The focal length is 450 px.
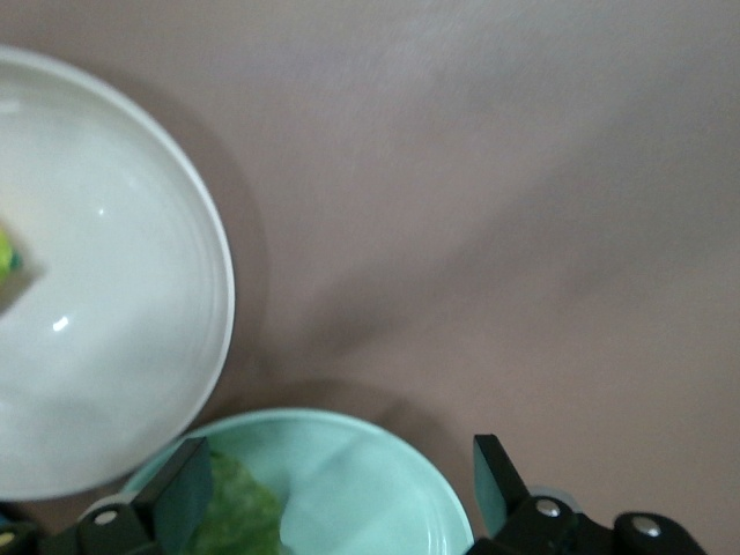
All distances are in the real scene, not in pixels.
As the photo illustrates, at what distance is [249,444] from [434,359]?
111mm

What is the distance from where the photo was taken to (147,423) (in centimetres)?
23.4

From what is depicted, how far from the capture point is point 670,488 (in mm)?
280

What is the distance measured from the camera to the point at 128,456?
0.755ft

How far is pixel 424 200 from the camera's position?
235 millimetres

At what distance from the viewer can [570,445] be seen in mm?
268

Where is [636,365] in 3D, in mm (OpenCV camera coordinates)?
(156, 51, 263)

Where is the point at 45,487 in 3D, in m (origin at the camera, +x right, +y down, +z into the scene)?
(-0.167, 0.106, 0.227)

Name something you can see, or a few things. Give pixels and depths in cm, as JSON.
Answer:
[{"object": "mint plate", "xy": [370, 485], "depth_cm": 25.6}, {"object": "lettuce", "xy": [236, 513], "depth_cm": 23.8}]

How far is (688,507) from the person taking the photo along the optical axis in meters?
0.28

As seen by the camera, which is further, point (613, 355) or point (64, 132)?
point (613, 355)

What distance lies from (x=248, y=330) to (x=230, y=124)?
0.347 ft

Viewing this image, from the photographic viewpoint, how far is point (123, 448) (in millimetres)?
233

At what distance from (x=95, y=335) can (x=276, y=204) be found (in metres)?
0.12

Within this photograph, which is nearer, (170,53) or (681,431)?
(170,53)

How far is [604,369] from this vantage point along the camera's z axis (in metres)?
0.26

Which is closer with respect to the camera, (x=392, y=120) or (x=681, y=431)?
(x=392, y=120)

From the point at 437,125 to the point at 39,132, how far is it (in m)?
0.19
